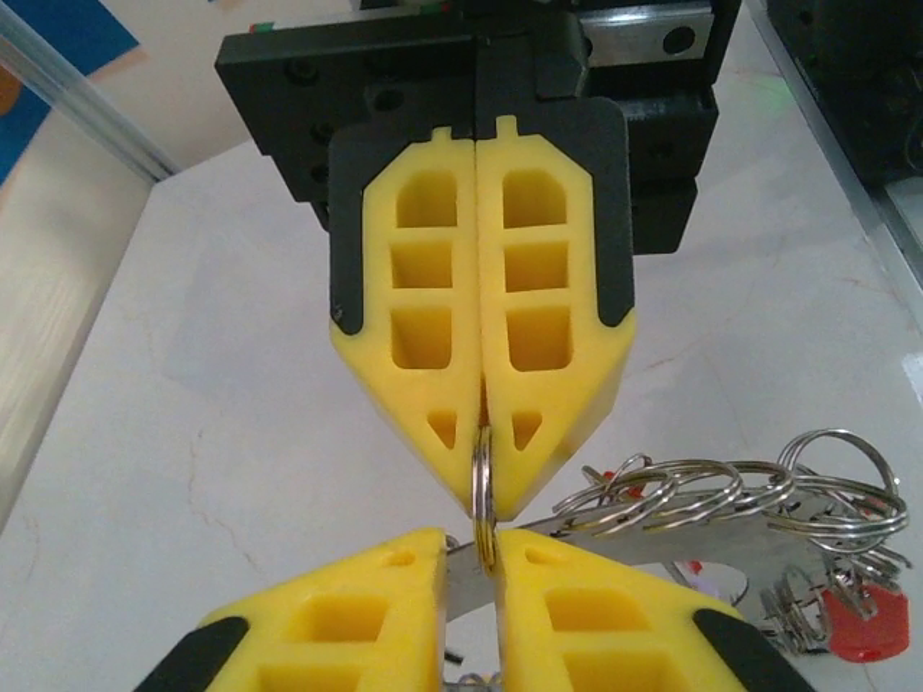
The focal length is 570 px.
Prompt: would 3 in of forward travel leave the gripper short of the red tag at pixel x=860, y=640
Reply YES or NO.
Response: NO

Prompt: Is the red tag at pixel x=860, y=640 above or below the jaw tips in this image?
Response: below

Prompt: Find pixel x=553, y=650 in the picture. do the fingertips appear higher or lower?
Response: higher

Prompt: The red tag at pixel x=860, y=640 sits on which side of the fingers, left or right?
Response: right

